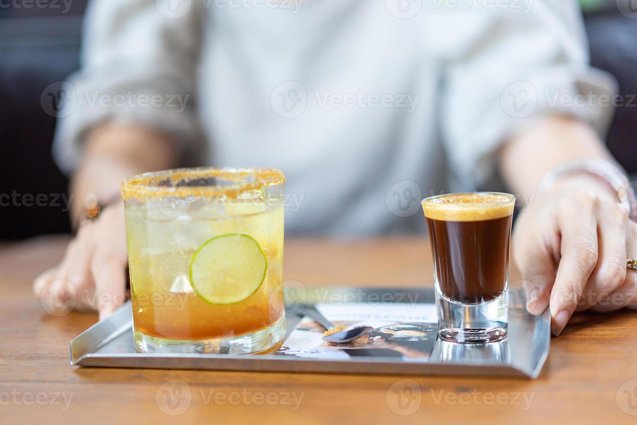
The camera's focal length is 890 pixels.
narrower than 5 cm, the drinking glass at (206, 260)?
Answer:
no
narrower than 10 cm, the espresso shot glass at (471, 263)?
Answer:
yes
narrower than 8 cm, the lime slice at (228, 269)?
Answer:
yes
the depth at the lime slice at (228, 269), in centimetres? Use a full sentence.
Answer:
The lime slice at (228, 269) has a depth from the camera of 46.7 cm.
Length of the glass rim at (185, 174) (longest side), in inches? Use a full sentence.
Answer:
Measured along its longest side, the glass rim at (185, 174) is about 3.6 in.
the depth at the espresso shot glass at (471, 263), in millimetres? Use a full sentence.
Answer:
Along the camera's viewing axis, the espresso shot glass at (471, 263) is 489 mm out.
